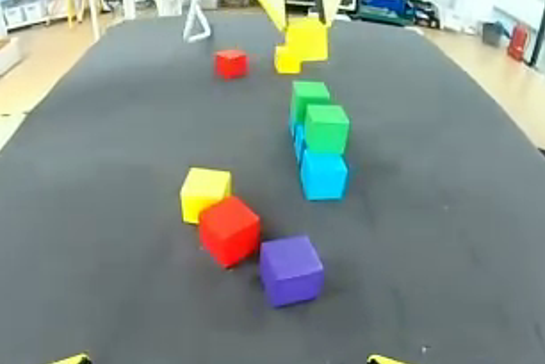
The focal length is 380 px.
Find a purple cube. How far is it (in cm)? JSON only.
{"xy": [291, 268], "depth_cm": 21.6}
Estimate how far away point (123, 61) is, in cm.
52.7
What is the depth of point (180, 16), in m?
0.710
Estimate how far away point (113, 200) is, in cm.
30.0
